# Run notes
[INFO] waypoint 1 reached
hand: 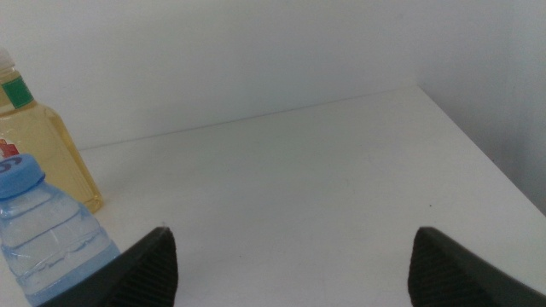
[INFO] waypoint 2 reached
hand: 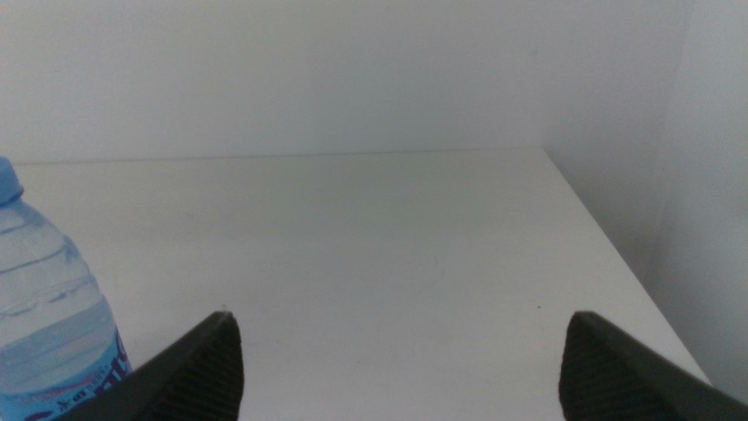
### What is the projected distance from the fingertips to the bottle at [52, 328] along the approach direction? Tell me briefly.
Estimated 106 millimeters.

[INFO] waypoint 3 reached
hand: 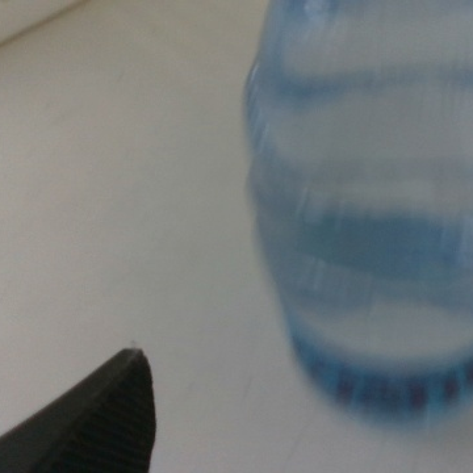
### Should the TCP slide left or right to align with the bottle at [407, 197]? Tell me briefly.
Right, as far as I can tell.

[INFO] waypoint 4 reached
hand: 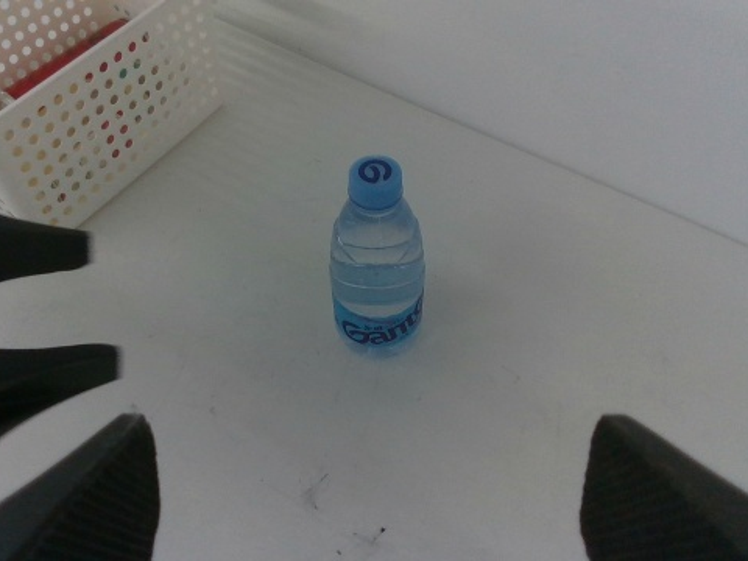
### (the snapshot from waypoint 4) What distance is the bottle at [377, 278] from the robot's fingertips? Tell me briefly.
The gap is 334 millimeters.

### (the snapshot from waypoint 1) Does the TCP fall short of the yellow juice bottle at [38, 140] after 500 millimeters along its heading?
no

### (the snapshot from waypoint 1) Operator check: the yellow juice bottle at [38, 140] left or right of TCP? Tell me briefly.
Left.

